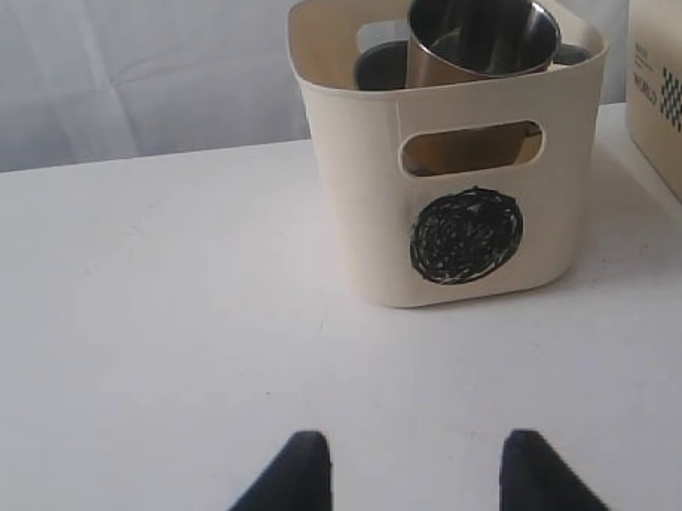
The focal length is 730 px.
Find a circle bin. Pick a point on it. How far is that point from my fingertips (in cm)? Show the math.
Where the fingertips would meet: pixel (415, 482), depth ≈ 12.0 cm
Circle bin: pixel (445, 158), depth ≈ 40.2 cm
Forward = object depth - fingertip depth = 40.2 - 12.0 = 28.2 cm
Right of the fingertips ≈ 2.0 cm
Down from the fingertips ≈ -10.3 cm
Straight-line distance = sqrt(forward^2 + right^2 + down^2) = sqrt(28.2^2 + 2.0^2 + (-10.3)^2) = 30.1 cm
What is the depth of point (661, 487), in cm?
32.5
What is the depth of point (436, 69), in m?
0.37
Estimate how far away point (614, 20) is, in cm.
73.5
